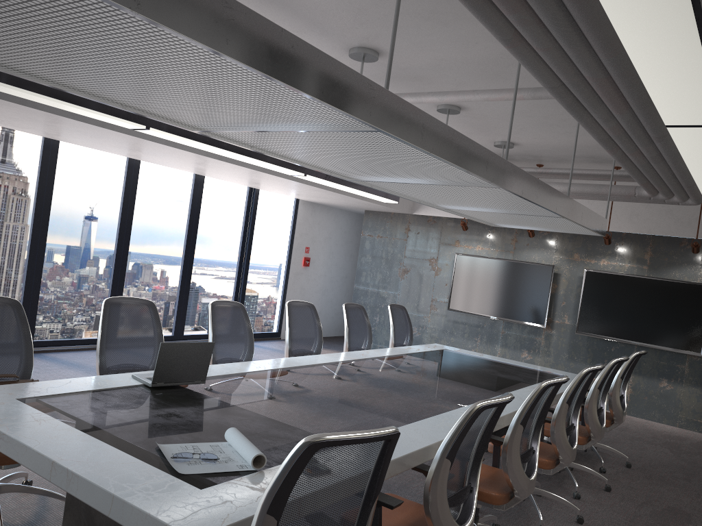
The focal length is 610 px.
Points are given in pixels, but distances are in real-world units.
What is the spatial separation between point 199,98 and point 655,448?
21.0 feet

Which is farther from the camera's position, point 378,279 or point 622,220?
point 378,279

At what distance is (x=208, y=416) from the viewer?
319 cm

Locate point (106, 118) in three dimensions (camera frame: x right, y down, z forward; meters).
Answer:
(-1.83, -1.08, 4.54)

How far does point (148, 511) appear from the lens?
2019 millimetres

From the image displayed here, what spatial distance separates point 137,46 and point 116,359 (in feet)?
8.65

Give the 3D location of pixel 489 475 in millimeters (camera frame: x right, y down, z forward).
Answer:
(852, 1312, 3749)

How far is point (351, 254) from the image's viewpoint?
12.5m

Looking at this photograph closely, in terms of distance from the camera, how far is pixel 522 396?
486cm

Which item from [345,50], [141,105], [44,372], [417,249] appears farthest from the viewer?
[417,249]

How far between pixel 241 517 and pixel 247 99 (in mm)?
1732

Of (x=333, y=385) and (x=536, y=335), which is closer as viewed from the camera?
(x=333, y=385)

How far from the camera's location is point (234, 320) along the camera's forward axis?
5.05m

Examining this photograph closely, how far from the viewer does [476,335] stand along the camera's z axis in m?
9.80

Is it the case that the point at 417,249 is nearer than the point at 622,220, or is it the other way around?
the point at 622,220

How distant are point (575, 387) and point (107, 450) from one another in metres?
3.00

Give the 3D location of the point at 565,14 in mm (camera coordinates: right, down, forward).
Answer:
(913, -1059, 2590)

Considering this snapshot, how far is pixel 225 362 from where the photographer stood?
4.93 m

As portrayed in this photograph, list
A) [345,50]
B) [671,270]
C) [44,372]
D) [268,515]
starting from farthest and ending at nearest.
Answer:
[671,270], [44,372], [345,50], [268,515]

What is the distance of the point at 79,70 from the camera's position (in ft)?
8.57

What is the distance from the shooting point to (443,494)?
8.54 ft

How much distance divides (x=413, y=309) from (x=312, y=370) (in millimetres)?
5876

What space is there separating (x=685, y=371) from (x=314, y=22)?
677 cm
